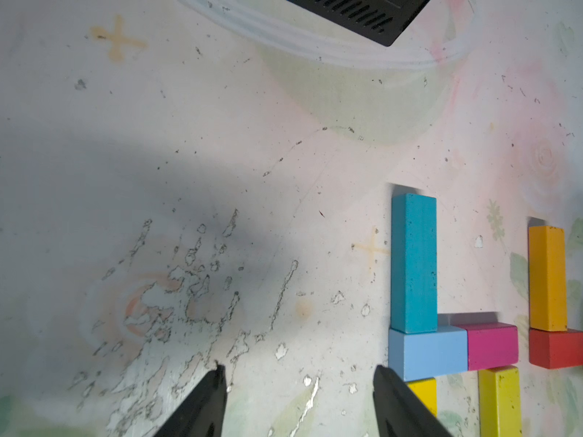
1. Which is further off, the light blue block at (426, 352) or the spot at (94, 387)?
Farther: the light blue block at (426, 352)
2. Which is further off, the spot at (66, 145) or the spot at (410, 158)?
Farther: the spot at (410, 158)
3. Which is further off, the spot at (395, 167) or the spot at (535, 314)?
Farther: the spot at (535, 314)
